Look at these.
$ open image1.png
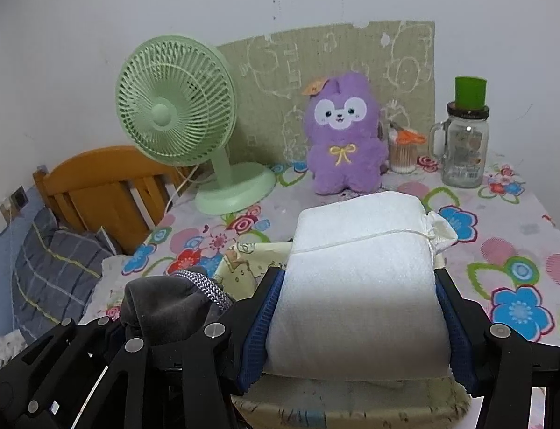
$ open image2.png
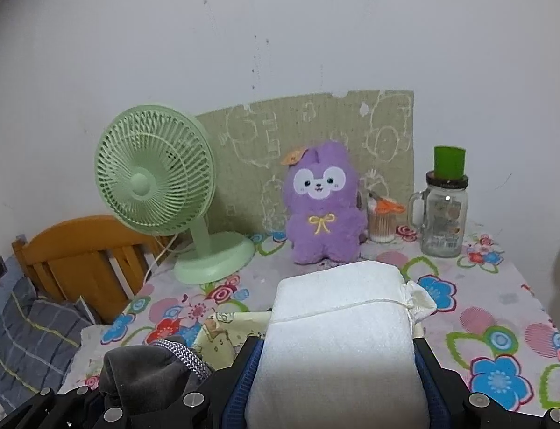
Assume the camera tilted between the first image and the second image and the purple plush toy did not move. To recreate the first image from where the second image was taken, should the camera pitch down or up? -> Down
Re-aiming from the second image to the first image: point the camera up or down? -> Down
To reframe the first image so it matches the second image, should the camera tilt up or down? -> Up
